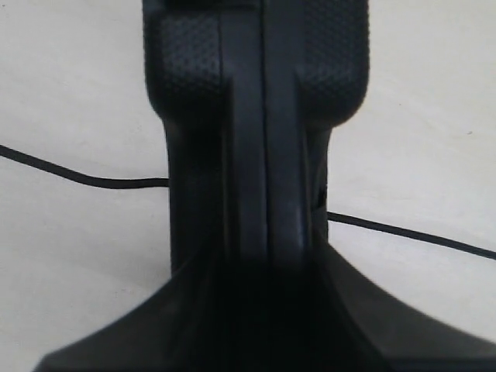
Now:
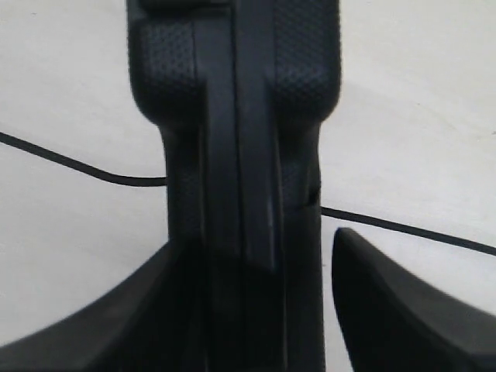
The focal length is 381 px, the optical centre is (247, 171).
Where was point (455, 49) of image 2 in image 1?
[434, 52]
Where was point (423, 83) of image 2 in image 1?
[404, 84]
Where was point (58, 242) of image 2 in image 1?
[30, 250]
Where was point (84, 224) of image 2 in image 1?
[59, 230]
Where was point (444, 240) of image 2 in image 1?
[422, 238]
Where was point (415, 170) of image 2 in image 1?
[396, 171]
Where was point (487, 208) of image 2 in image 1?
[461, 207]
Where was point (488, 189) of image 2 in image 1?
[463, 188]
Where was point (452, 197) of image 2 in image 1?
[429, 196]
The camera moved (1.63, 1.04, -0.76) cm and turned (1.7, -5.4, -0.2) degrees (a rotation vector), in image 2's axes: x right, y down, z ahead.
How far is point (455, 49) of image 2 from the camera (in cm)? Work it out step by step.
In image 1: (434, 52)
Lens distortion: small
Corrected for the turn = (434, 52) rotated by (-1.7, 5.4, 0.2) degrees = (479, 59)
Parallax in x = 479 - 455 = 24 px
Pixels from centre = 479 - 247 = 232 px
Depth = (focal length · move right - pixels from centre · move ahead) / parallax = (381 · 1.63 - 232 · (-0.76)) / 24 = (621.03 - (-176.32)) / 24 = 797.35 / 24 = 33.2 cm
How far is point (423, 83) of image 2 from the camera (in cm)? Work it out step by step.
In image 1: (404, 84)
Lens distortion: small
Corrected for the turn = (404, 84) rotated by (-1.7, 5.4, 0.2) degrees = (447, 93)
Parallax in x = 447 - 423 = 24 px
Pixels from centre = 447 - 247 = 200 px
Depth = (focal length · move right - pixels from centre · move ahead) / parallax = (381 · 1.63 - 200 · (-0.76)) / 24 = (621.03 - (-152)) / 24 = 773.03 / 24 = 32.2 cm
